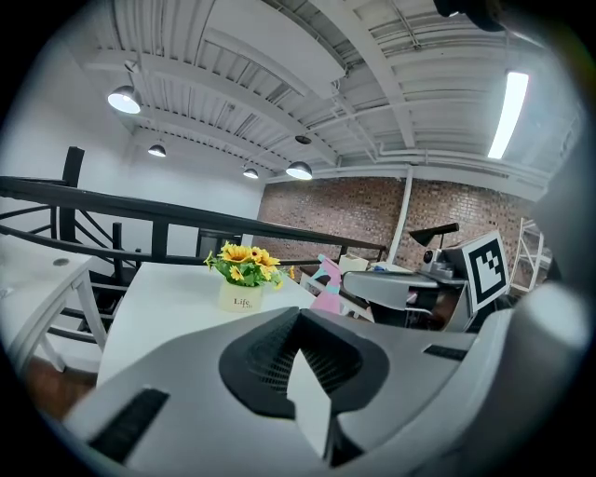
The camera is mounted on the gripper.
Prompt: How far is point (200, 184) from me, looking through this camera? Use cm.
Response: 381

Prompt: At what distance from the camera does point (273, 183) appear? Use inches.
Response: 208

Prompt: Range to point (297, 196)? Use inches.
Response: 175

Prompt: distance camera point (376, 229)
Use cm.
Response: 297

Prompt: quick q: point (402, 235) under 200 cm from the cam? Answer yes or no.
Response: no

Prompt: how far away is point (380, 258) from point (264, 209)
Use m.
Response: 4.42

